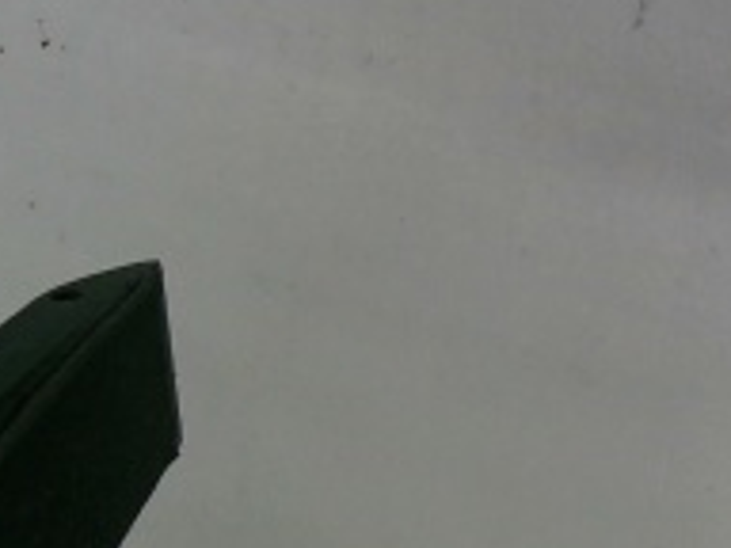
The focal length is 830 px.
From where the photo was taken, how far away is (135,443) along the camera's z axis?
0.298ft

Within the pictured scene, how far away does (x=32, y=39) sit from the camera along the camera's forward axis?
220 mm

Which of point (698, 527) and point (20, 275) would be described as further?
point (20, 275)

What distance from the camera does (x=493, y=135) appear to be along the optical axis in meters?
0.185

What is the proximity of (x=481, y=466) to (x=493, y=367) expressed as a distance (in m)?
0.025

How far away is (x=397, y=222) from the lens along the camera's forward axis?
19.7 cm

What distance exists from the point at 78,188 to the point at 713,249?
15.9 cm

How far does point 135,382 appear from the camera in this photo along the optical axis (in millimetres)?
90

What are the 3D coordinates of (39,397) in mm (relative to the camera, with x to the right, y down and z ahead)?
(-27, 10, 73)

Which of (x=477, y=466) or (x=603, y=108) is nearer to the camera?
(x=603, y=108)

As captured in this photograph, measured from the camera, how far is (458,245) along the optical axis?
193 millimetres

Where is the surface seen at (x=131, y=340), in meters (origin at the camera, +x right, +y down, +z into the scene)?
(-0.023, 0.007, 0.089)

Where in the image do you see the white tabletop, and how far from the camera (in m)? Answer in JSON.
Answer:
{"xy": [489, 78], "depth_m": 0.183}

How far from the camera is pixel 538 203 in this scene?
18.5 cm

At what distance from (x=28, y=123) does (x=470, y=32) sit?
0.390 ft

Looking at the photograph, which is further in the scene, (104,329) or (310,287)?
(310,287)

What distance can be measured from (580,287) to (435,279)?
3.4 centimetres

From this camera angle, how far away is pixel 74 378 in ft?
0.253
